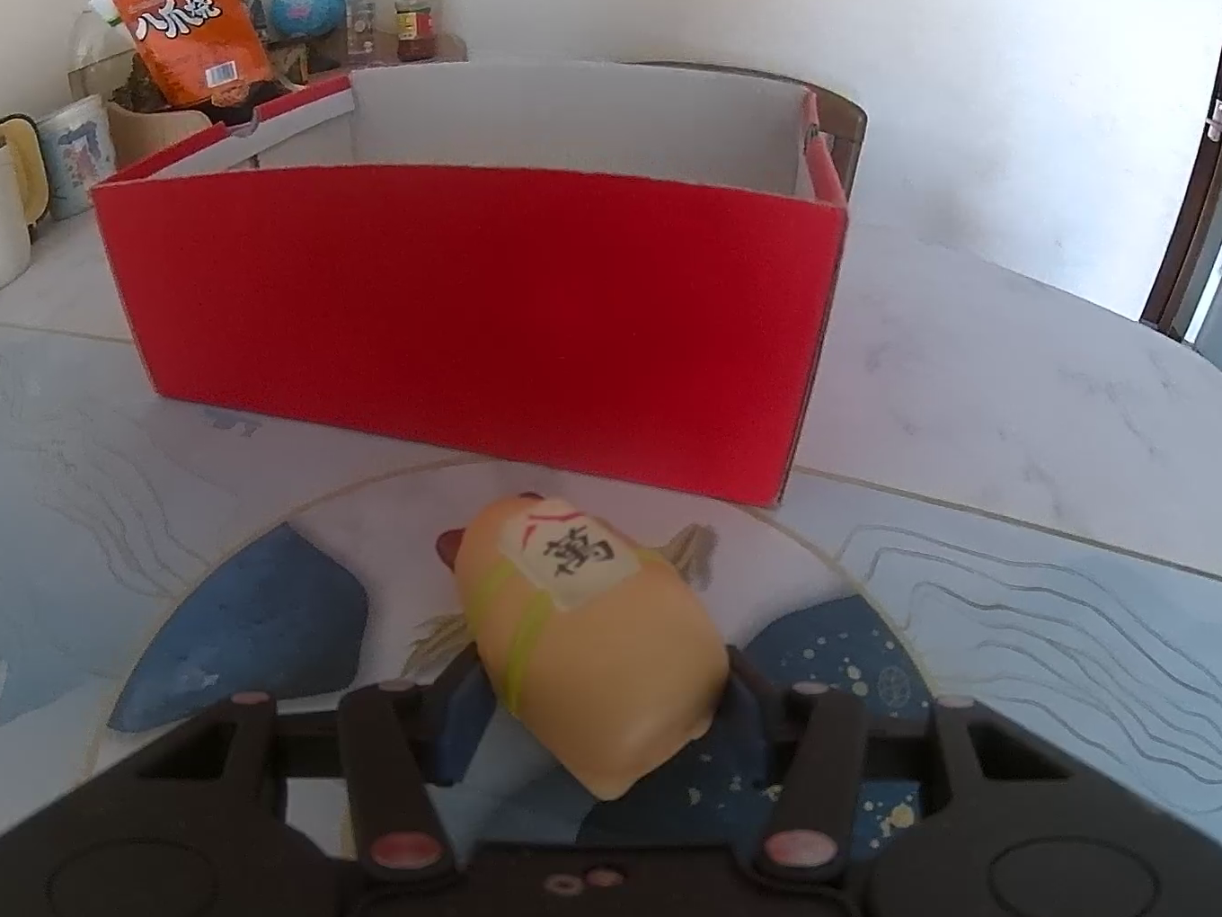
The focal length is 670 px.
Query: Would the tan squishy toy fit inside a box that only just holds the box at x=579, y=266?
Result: yes
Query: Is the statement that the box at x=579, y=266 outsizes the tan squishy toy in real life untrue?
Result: no
